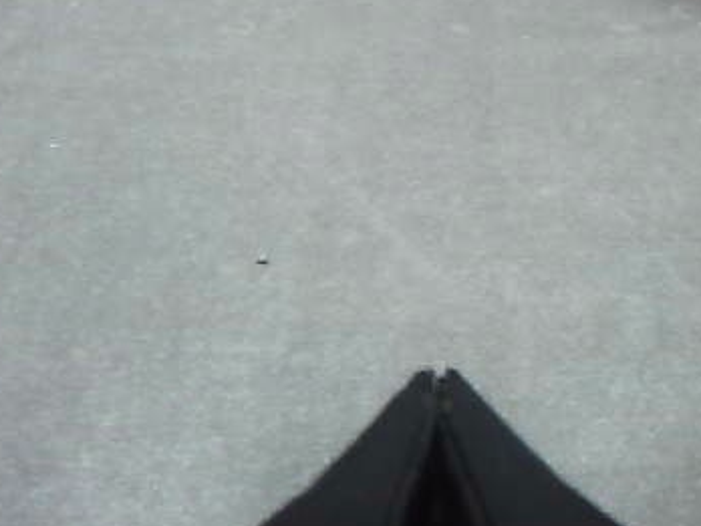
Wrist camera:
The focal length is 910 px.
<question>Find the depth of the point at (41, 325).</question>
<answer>about 28.2 cm</answer>
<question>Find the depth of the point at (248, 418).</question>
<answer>about 25.7 cm</answer>
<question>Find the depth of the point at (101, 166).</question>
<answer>about 33.5 cm</answer>
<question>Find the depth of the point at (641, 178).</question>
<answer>about 33.0 cm</answer>
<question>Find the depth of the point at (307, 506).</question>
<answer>about 9.3 cm</answer>
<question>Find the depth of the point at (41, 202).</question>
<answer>about 32.2 cm</answer>
